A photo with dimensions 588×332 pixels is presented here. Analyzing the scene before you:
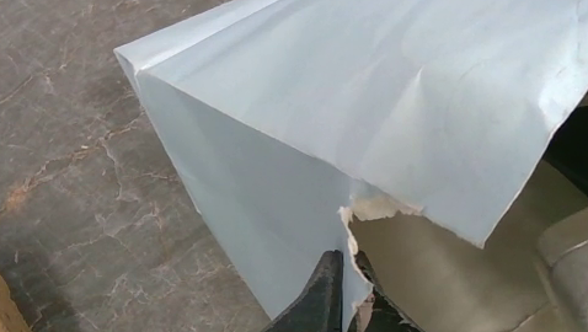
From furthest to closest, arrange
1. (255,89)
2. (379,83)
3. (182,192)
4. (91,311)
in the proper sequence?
(182,192) > (91,311) > (255,89) > (379,83)

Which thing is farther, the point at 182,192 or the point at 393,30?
the point at 182,192

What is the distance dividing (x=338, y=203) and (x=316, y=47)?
1.77 inches

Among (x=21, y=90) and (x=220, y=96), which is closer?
(x=220, y=96)

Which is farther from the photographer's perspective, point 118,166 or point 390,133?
point 118,166

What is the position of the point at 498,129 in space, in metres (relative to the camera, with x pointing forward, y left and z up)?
(0.103, -0.041, 0.007)

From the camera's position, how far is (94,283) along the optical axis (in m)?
0.34

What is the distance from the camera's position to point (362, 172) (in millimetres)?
120

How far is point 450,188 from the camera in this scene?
10.9 centimetres

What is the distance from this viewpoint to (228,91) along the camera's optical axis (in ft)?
0.52

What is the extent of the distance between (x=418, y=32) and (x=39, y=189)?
29.9 centimetres

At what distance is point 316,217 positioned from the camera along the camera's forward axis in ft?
0.47

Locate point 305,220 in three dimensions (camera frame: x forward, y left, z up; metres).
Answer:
(0.148, -0.004, -0.015)

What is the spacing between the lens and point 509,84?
0.340 ft

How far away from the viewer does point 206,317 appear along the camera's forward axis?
1.093 feet

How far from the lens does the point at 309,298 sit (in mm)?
106

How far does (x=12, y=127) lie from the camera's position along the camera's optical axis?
0.36 m

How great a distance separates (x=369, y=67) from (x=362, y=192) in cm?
3.1

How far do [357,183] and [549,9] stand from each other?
0.06m

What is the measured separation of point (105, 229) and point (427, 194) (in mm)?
280

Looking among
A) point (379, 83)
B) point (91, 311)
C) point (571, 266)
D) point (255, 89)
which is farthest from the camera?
point (91, 311)

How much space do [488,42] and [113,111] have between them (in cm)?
30.8

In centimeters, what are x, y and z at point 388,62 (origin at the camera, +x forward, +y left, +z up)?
(12.6, -2.3, 2.5)
